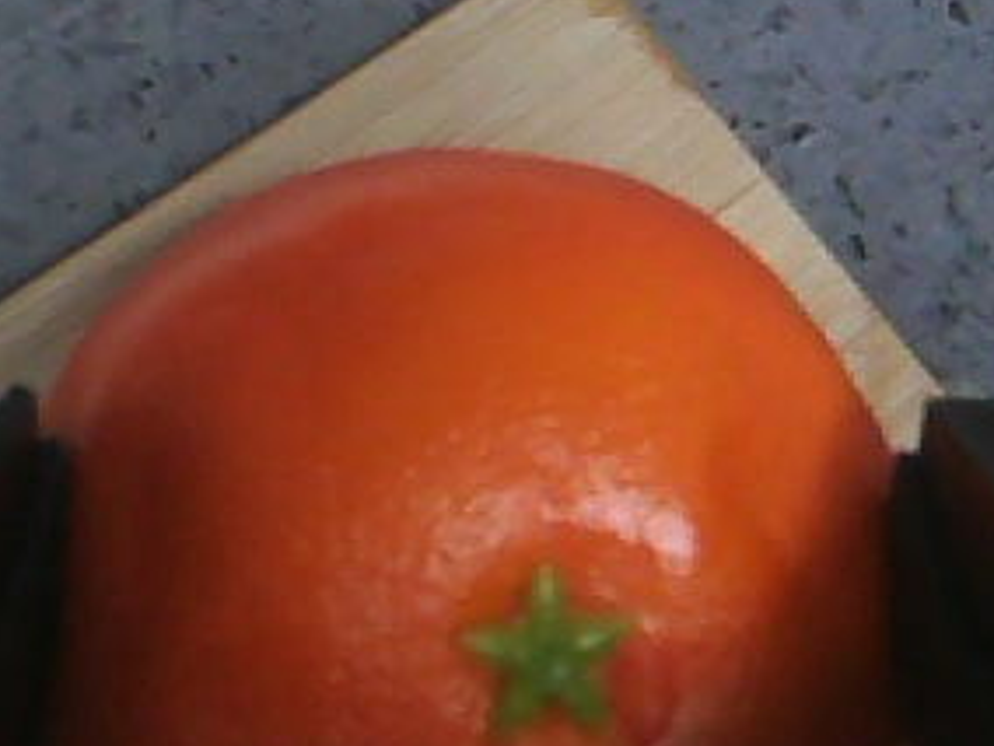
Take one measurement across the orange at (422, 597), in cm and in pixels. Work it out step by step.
Physical size ≈ 5.3 cm
Edge pixels: (75, 597), (880, 597)
Apparent size = 880 - 75 = 805 px
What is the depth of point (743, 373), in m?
0.114
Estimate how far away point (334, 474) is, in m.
0.106
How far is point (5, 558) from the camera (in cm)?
10.9
